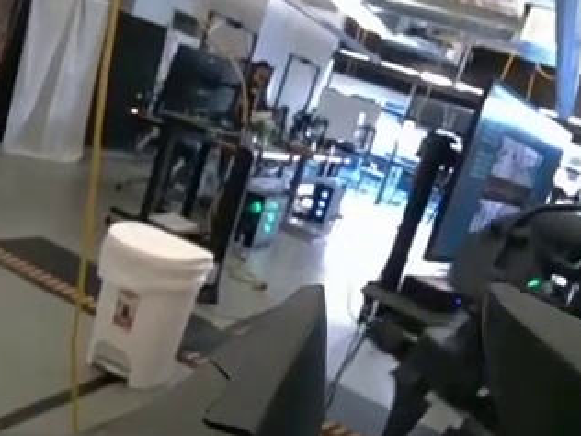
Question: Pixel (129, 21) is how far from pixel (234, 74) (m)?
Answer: 1.63m

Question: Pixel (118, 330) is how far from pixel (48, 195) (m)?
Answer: 2.79m

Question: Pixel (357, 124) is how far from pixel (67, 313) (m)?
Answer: 3.32m

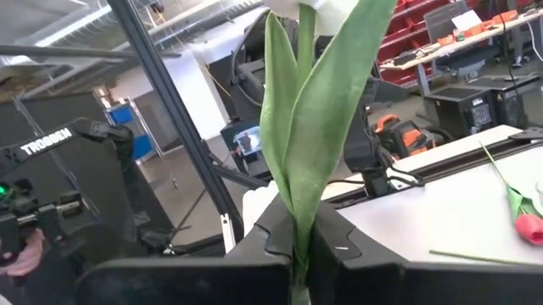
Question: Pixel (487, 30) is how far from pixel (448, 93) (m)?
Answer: 1.12m

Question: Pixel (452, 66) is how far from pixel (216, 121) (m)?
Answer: 3.58m

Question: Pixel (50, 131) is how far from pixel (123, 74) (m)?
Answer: 4.40m

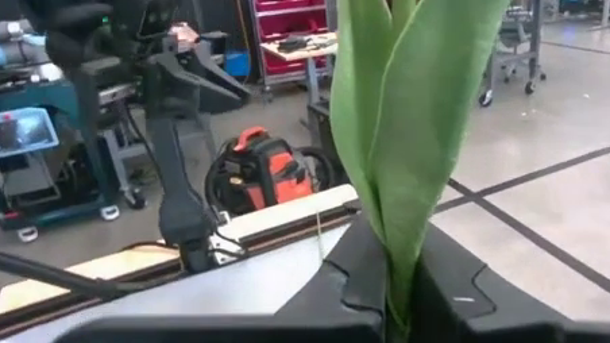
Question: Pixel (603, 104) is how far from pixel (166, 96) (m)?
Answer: 4.07m

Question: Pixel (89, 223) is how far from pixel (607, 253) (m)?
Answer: 2.83m

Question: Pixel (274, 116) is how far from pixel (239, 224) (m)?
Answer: 3.17m

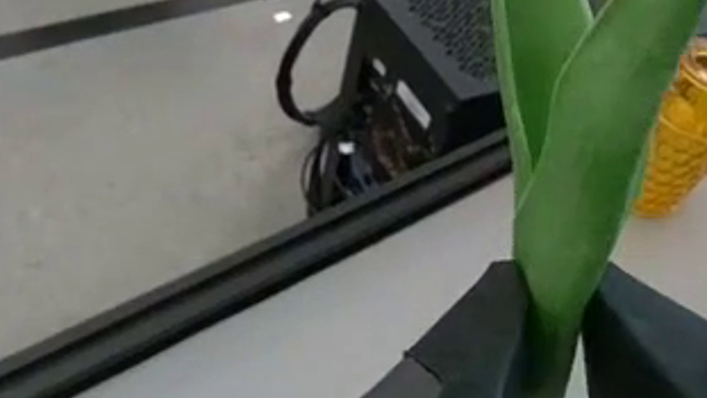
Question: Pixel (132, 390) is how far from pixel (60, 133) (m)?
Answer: 1.30m

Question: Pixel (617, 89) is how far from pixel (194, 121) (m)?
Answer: 1.54m

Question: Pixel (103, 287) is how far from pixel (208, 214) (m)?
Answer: 0.22m

